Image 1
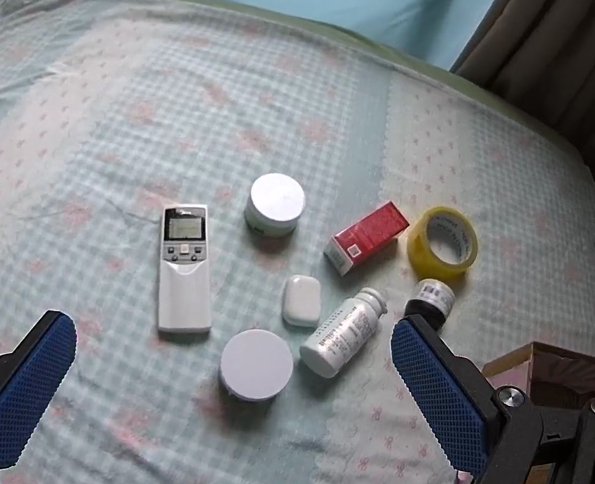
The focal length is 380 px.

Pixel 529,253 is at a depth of 54.6 cm.
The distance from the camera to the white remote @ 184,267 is 40.3 cm.
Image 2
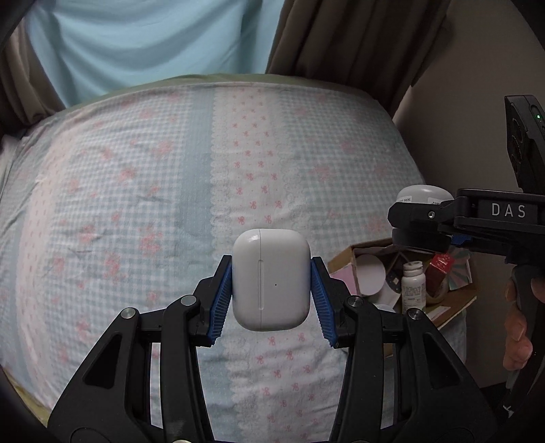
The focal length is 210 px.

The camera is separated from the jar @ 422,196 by 12.8 cm.
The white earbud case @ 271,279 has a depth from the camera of 10.0 cm.
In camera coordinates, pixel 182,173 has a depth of 39.7 cm.
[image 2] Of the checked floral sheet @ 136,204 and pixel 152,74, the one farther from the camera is pixel 152,74.
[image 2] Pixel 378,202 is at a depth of 43.3 cm.
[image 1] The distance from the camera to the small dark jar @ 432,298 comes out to 42.3 cm.
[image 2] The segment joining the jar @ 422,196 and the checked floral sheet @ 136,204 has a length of 44.4 cm.
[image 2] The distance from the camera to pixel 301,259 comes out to 10.6 cm.
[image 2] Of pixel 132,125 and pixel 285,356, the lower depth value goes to pixel 285,356.
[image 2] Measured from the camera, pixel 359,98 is 62.4 cm away.
